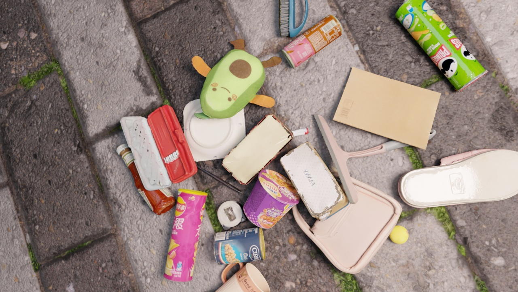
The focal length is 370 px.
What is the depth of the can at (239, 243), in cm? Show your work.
Edge pixels: (213, 249), (264, 243)
True span: about 11.9 cm
Span in pixels = sqrt((264 - 213)^2 + (249 - 243)^2) = 51 px
Distance from the camera = focal length * true span / span in pixels = 370 * 11.9 / 51 = 86.3 cm
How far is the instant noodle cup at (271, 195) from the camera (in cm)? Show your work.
Edge pixels: (247, 218), (288, 179)
True span: about 12.9 cm
Span in pixels = sqrt((288 - 247)^2 + (218 - 179)^2) = 57 px
Distance from the camera = focal length * true span / span in pixels = 370 * 12.9 / 57 = 83.7 cm
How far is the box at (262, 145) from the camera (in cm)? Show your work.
Edge pixels: (283, 123), (232, 175)
True span: about 17.1 cm
Span in pixels = sqrt((283 - 232)^2 + (175 - 123)^2) = 73 px
Distance from the camera = focal length * true span / span in pixels = 370 * 17.1 / 73 = 86.7 cm
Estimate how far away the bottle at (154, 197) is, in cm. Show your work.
Edge pixels: (120, 144), (168, 210)
True span: about 20.7 cm
Span in pixels = sqrt((168 - 120)^2 + (210 - 144)^2) = 82 px
Distance from the camera = focal length * true span / span in pixels = 370 * 20.7 / 82 = 93.4 cm
